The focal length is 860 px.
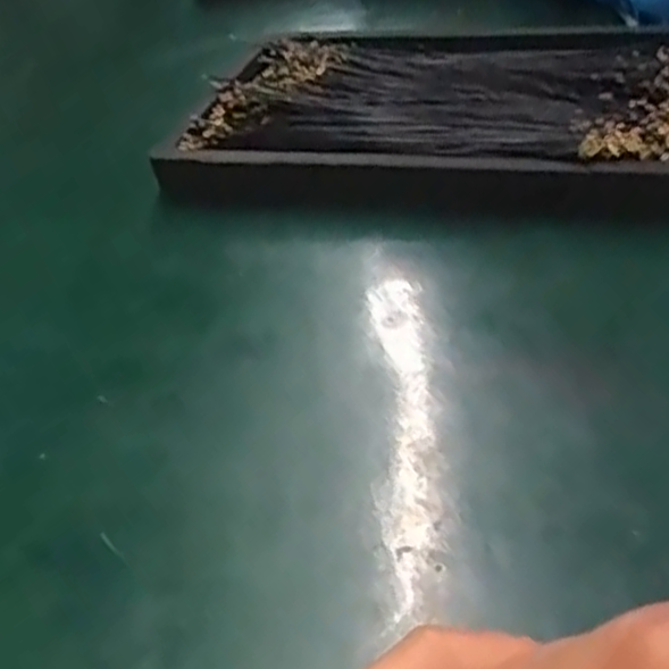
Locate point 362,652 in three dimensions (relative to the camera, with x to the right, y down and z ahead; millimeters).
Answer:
(7, 81, 218)

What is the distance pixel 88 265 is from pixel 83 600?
0.580ft

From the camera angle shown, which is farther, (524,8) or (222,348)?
(524,8)

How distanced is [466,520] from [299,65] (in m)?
0.317

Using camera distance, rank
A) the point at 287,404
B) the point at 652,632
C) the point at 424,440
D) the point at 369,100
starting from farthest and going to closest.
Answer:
the point at 369,100 → the point at 287,404 → the point at 424,440 → the point at 652,632

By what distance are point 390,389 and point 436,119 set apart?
0.174 metres

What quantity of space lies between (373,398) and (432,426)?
30 millimetres

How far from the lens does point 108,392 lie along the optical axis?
31.4 cm

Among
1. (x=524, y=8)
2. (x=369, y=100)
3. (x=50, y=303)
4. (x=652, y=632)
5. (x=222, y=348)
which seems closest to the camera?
(x=652, y=632)

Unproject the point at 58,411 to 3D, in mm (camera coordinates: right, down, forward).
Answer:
(-98, 27, 307)

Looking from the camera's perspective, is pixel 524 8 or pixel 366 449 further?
pixel 524 8

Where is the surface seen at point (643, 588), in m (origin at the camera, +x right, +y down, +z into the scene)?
(0.082, 0.067, 0.224)

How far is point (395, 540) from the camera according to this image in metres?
0.239

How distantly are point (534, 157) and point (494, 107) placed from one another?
6.4 centimetres

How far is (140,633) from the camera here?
0.235m

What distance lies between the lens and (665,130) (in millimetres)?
358

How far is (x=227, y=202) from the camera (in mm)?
401

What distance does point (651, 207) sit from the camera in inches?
13.01

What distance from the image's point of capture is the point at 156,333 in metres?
0.339

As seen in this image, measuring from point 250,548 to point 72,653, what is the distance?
0.180 ft

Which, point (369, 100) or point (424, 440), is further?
point (369, 100)

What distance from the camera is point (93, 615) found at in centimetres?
24.2

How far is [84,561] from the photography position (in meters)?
0.256
